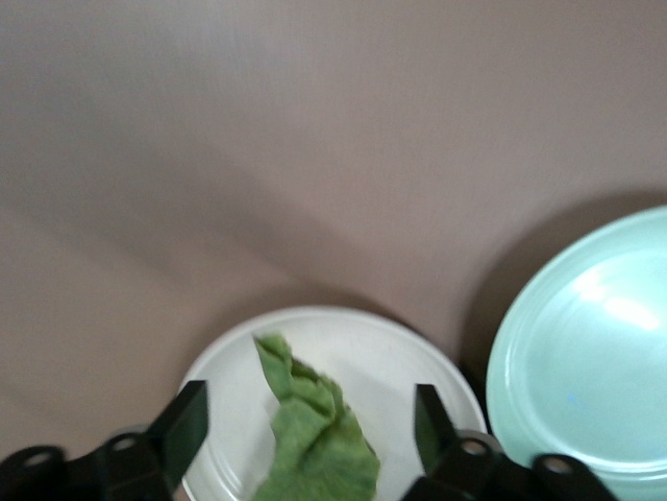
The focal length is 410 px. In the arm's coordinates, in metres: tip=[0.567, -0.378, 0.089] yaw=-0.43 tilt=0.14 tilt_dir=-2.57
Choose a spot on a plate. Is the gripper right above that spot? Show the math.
Plate: pixel (367, 352)
Going straight down, the gripper lands at: (330, 328)
Gap right in the picture ≈ 0.022 m
Gap up in the picture ≈ -0.017 m
Picture right, in the arm's axes = (cos(yaw), sin(yaw)) = (cos(-0.43), sin(-0.43)) = (0.909, -0.417)
Picture up, in the arm's axes = (-sin(yaw), cos(yaw)) = (0.417, 0.909)
Move = gap right × picture right + gap up × picture up = 0.022 × (0.909, -0.417) + (-0.017) × (0.417, 0.909) = (0.013, -0.025) m
New position = tip + move = (0.567, -0.378) + (0.013, -0.025) = (0.580, -0.403) m
Length of the move = √(0.013² + (-0.025)²) = 0.028 m
Lined up (within 0.02 m)? 0.028 ≥ 0.02, so no
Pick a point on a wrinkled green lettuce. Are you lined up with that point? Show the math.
Wrinkled green lettuce: pixel (325, 461)
Going straight down, the gripper lands at: (330, 328)
Gap right in the picture ≈ -0.003 m
Gap up in the picture ≈ -0.086 m
Picture right, in the arm's axes = (cos(yaw), sin(yaw)) = (cos(-0.43), sin(-0.43)) = (0.909, -0.417)
Picture up, in the arm's axes = (-sin(yaw), cos(yaw)) = (0.417, 0.909)
Move = gap right × picture right + gap up × picture up = -0.003 × (0.909, -0.417) + (-0.086) × (0.417, 0.909) = (-0.039, -0.077) m
New position = tip + move = (0.567, -0.378) + (-0.039, -0.077) = (0.528, -0.455) m
Length of the move = √((-0.039)² + (-0.077)²) = 0.086 m
Lined up (within 0.02 m)? 0.086 ≥ 0.02, so no
